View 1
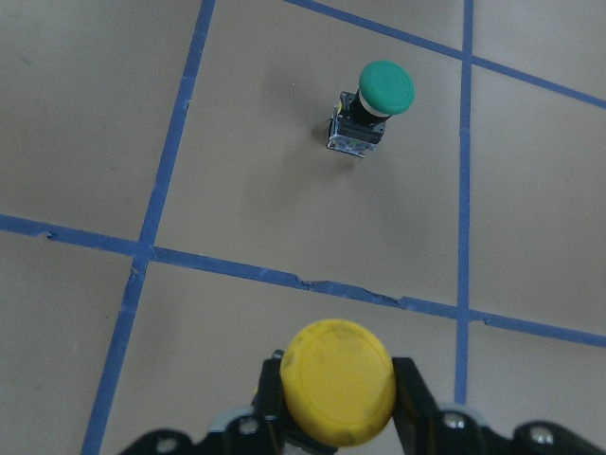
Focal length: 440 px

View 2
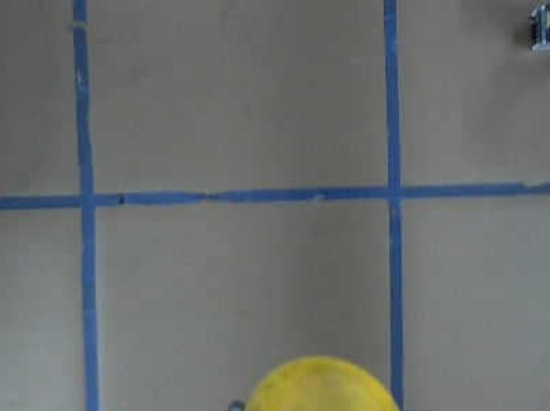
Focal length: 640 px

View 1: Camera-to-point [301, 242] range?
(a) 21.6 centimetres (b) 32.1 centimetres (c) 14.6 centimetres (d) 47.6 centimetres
b
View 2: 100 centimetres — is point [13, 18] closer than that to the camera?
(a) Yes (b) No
a
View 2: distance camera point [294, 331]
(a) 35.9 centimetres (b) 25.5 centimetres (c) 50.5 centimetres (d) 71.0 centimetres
c
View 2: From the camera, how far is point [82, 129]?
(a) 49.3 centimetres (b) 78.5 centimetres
a
